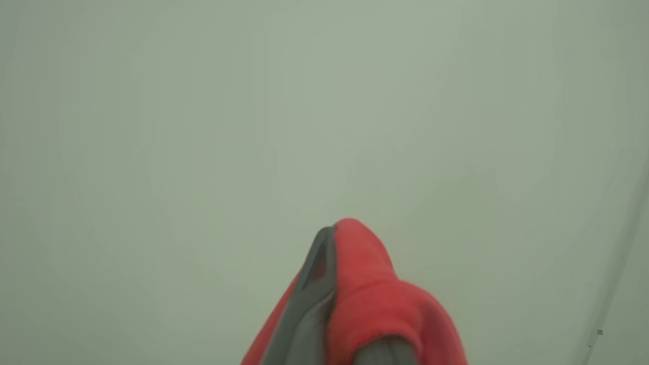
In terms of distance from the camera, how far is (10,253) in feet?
1.919

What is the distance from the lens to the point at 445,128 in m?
0.702

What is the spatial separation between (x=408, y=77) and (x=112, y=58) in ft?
1.747

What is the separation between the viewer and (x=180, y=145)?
2.155 ft

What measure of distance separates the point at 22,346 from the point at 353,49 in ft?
2.748

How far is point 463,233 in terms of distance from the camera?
0.750m

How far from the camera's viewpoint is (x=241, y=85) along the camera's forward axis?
0.673 m

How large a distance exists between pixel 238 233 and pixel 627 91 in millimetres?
899

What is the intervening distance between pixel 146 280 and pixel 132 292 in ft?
0.114

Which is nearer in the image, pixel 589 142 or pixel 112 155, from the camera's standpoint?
pixel 112 155

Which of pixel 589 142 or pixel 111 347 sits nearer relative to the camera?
pixel 111 347

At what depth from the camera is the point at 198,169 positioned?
26.57 inches

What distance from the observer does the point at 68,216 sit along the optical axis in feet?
1.999

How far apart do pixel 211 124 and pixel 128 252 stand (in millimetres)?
289

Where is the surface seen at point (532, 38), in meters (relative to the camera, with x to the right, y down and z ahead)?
(0.427, -0.297, 0.705)

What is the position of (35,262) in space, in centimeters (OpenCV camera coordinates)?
(-50.8, 14.1, 60.0)

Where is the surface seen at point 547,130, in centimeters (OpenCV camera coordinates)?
(48.8, -11.5, 74.3)

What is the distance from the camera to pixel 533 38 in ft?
2.315

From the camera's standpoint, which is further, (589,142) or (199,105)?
(589,142)

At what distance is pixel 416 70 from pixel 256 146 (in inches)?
13.89

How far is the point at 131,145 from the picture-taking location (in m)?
0.630
